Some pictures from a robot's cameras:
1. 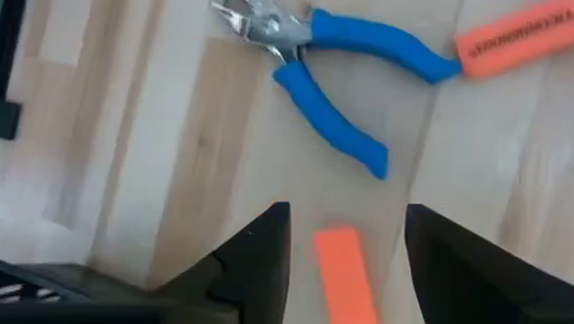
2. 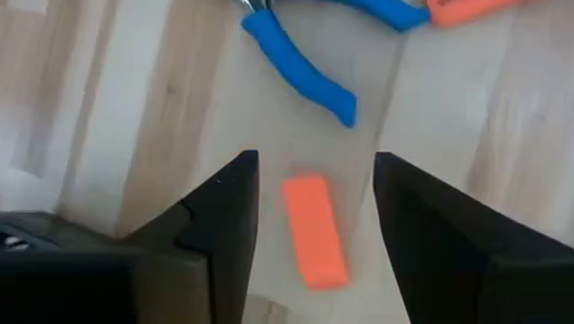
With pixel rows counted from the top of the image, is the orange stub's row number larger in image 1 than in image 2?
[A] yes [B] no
A
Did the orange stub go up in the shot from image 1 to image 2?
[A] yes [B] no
A
